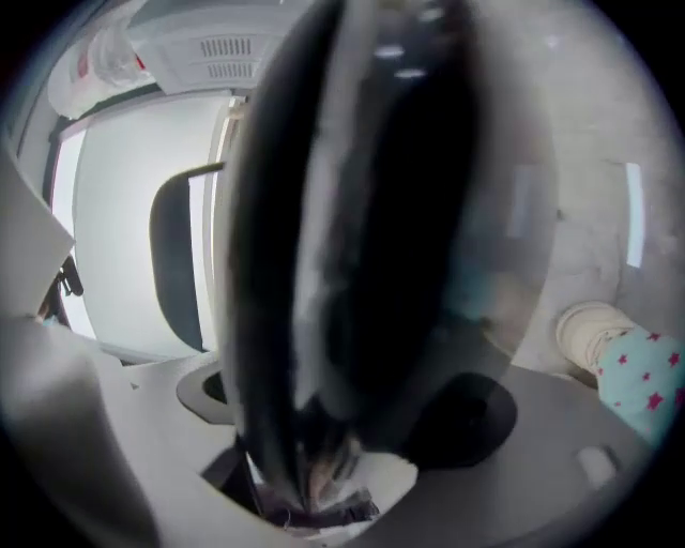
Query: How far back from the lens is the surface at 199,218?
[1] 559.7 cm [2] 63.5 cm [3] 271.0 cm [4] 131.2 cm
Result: 2
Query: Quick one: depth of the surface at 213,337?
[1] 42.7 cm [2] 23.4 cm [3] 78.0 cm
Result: 3
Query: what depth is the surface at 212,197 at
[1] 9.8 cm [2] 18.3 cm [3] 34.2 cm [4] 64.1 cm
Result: 4
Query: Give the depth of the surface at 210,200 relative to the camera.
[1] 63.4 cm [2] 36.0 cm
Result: 1
